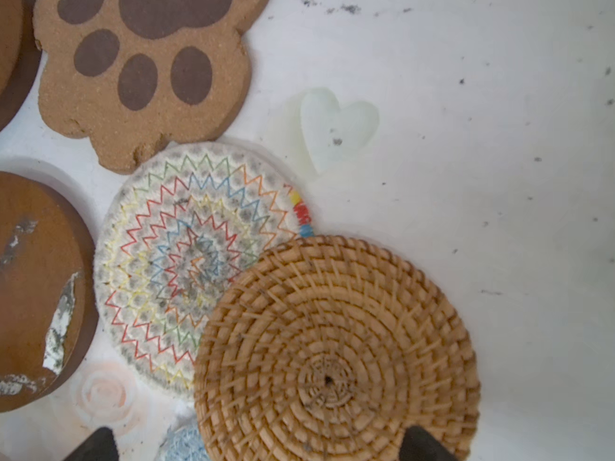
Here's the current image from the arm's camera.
**Question:** What's the distance from my viewpoint to the rattan coaster at pixel (334, 380)? Answer in a sentence.
**Answer:** It's roughly 12.0 centimeters from the lens.

**Question:** What's the distance from my viewpoint to the spot at pixel (304, 26)? Answer in a sentence.
**Answer:** It's roughly 14.9 centimeters from the lens.

**Question:** What's the distance from my viewpoint to the spot at pixel (322, 413)? Answer in a sentence.
**Answer:** It's roughly 11.8 centimeters from the lens.

**Question:** What's the distance from my viewpoint to the spot at pixel (103, 94)? Answer in a sentence.
**Answer:** It's roughly 14.4 centimeters from the lens.

